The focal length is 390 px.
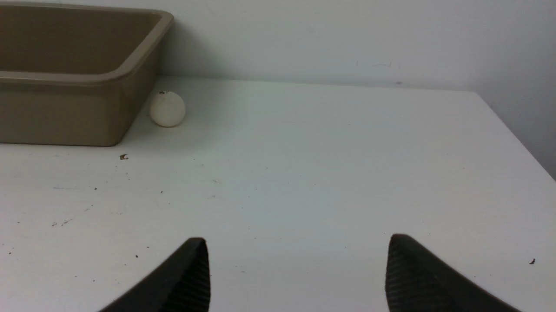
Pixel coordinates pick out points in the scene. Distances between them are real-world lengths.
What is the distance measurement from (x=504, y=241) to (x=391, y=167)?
12.8 centimetres

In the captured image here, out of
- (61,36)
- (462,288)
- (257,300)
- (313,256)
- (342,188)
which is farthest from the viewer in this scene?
(61,36)

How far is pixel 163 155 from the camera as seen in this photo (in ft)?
1.38

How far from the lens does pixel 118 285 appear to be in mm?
287

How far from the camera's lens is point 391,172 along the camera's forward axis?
41.6cm

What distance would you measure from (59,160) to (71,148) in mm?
22

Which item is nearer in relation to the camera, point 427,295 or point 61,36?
point 427,295

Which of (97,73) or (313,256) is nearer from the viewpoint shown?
(313,256)

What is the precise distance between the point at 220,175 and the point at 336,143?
5.64 inches

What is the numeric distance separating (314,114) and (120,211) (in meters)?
0.27

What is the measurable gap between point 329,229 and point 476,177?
18.4 cm

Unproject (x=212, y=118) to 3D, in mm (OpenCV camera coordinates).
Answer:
(-92, -55, 490)

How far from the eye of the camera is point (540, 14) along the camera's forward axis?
0.54 meters

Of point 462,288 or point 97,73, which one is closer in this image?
point 462,288

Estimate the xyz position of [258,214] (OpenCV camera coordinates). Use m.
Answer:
(-0.026, 0.046, 0.355)

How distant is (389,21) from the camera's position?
549 millimetres

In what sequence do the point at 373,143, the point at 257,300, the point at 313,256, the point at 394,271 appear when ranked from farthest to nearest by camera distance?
1. the point at 373,143
2. the point at 313,256
3. the point at 257,300
4. the point at 394,271

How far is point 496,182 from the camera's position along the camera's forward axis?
0.41m

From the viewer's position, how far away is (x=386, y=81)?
1.971ft

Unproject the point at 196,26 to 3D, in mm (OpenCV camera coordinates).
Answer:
(-126, -190, 550)

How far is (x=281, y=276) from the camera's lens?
0.30 metres

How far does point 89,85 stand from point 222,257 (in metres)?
0.19

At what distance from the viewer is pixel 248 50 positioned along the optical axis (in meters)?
0.57
